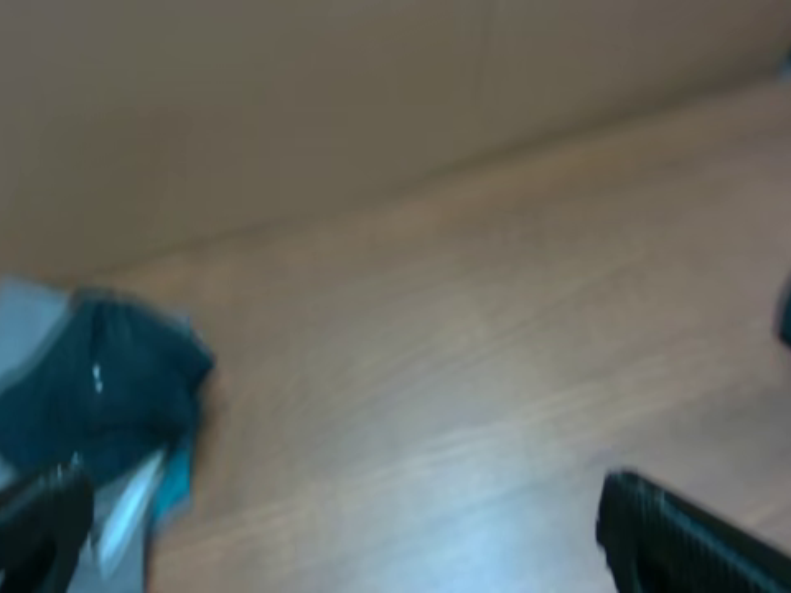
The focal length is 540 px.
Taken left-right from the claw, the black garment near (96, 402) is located 22 cm left.
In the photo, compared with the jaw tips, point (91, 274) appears higher.
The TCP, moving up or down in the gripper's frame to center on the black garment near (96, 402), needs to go 22 cm down.
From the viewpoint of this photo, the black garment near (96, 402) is 47 cm away.
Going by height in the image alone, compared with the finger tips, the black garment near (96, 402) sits higher.
